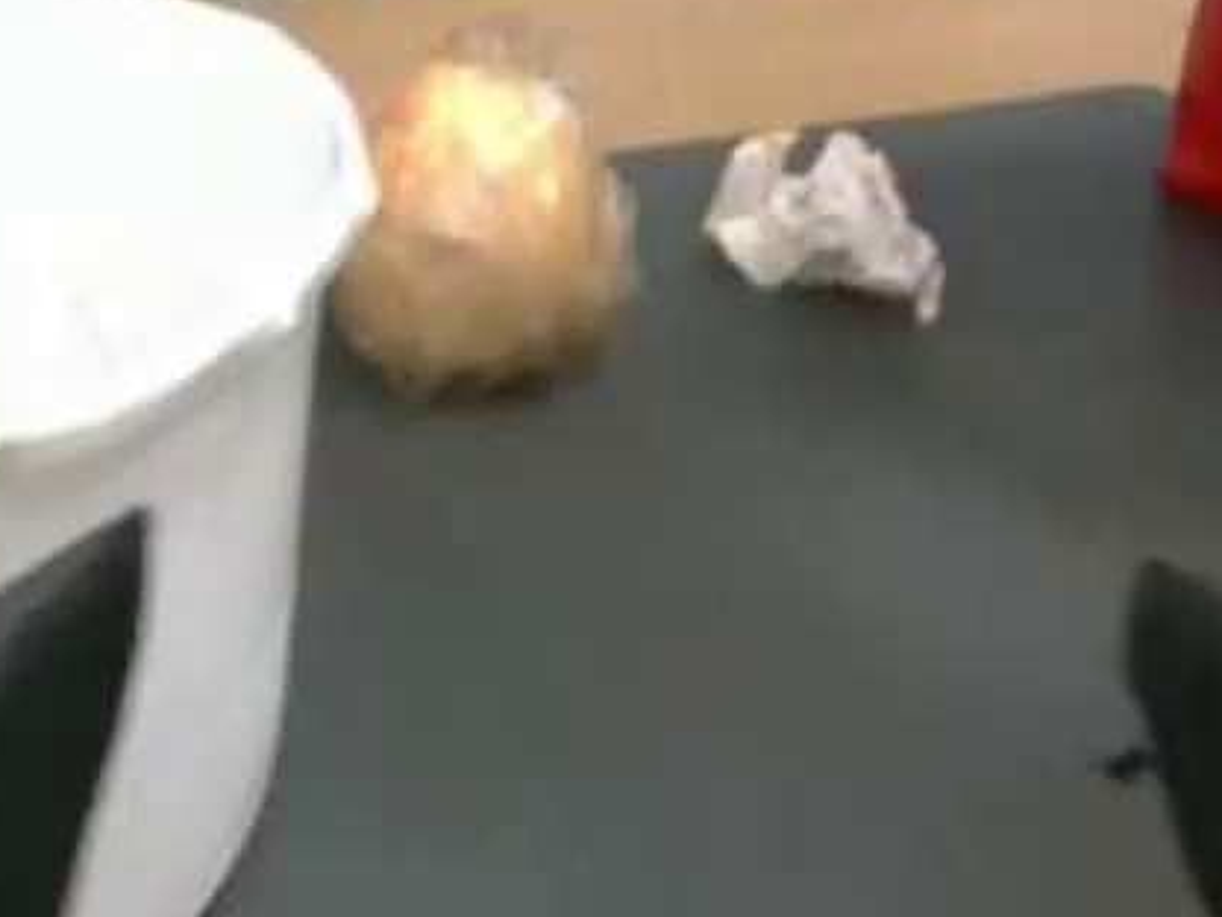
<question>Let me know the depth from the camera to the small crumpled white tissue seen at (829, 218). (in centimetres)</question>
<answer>43.2</answer>
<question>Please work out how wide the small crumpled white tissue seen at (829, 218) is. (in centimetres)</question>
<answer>4.9</answer>
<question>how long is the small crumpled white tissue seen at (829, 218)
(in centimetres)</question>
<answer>7.1</answer>
